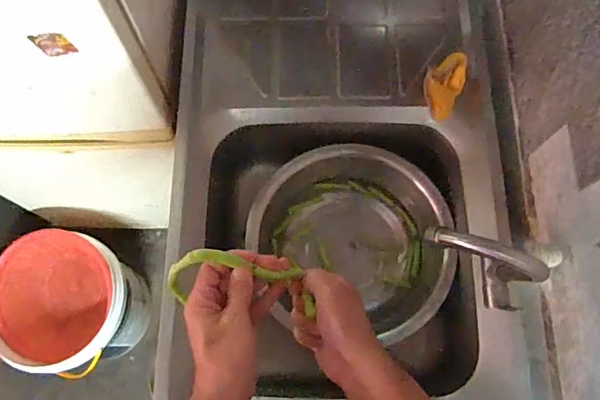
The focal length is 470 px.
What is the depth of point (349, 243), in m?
0.74
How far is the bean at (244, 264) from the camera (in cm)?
47.1
